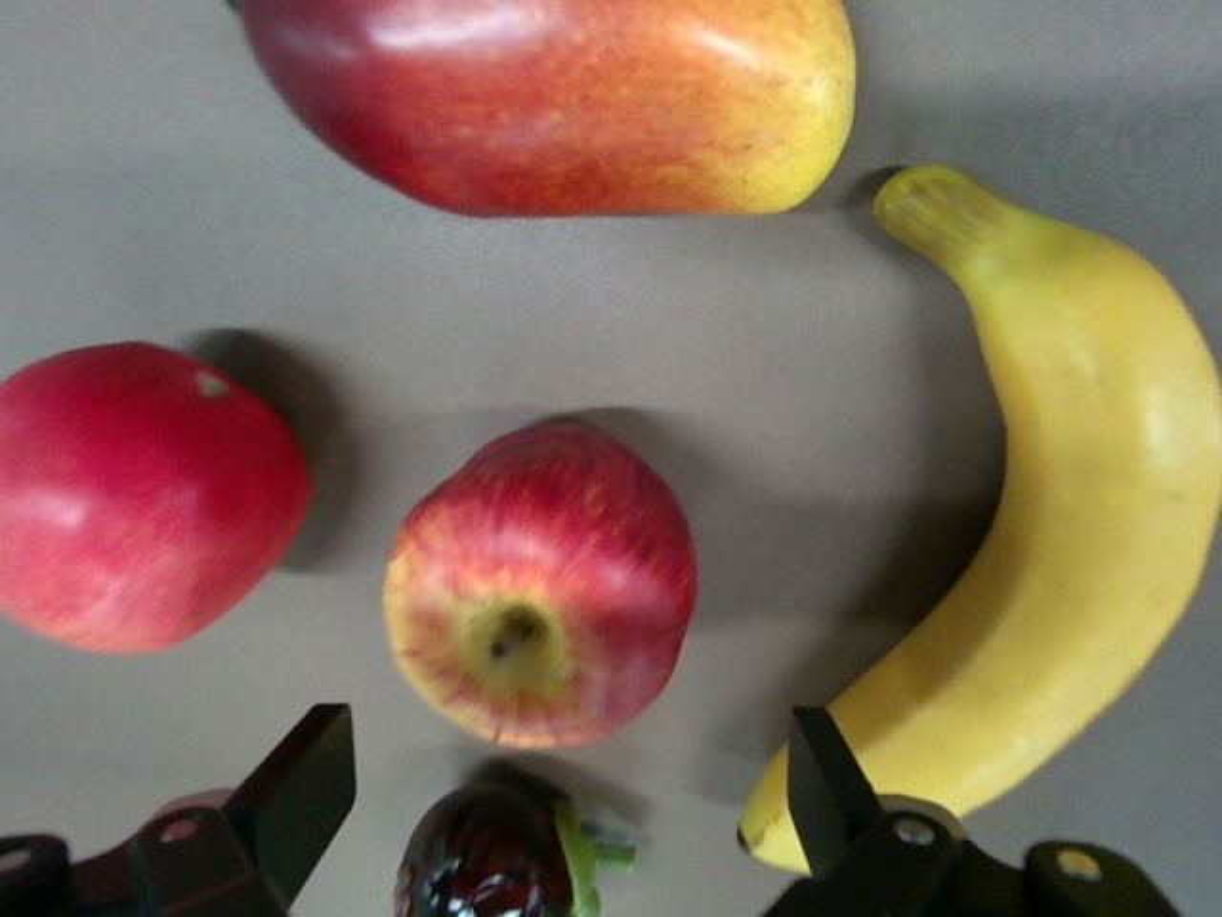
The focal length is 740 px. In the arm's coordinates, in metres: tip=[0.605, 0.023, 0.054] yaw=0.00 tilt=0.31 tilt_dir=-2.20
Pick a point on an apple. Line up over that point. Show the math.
Apple: pixel (541, 581)
Where the gripper would land: (571, 745)
Error right in the image: about -0.004 m
Error up in the image: about 0.041 m
Image right, in the arm's axes = (cos(yaw), sin(yaw)) = (cos(0.00), sin(0.00)) = (1.000, 0.000)
Image up, in the arm's axes = (-sin(yaw), cos(yaw)) = (0.000, 1.000)
Move = error right * image right + error up * image up = -0.004 * (1.000, 0.000) + 0.041 * (0.000, 1.000) = (-0.004, 0.041) m
Target = tip + move = (0.605, 0.023) + (-0.004, 0.041) = (0.601, 0.064) m
Distance to move = sqrt((-0.004)^2 + 0.041^2) = 0.041 m
Already lined up (within 0.02 m)? 0.041 >= 0.02, so no
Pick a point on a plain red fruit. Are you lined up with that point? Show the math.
Plain red fruit: pixel (144, 495)
Where the gripper would land: (571, 745)
Error right in the image: about -0.096 m
Error up in the image: about 0.054 m
Image right, in the arm's axes = (cos(yaw), sin(yaw)) = (cos(0.00), sin(0.00)) = (1.000, 0.000)
Image up, in the arm's axes = (-sin(yaw), cos(yaw)) = (0.000, 1.000)
Move = error right * image right + error up * image up = -0.096 * (1.000, 0.000) + 0.054 * (0.000, 1.000) = (-0.096, 0.054) m
Target = tip + move = (0.605, 0.023) + (-0.096, 0.054) = (0.509, 0.077) m
Distance to move = sqrt((-0.096)^2 + 0.054^2) = 0.110 m
Lined up (within 0.02 m)? 0.110 >= 0.02, so no
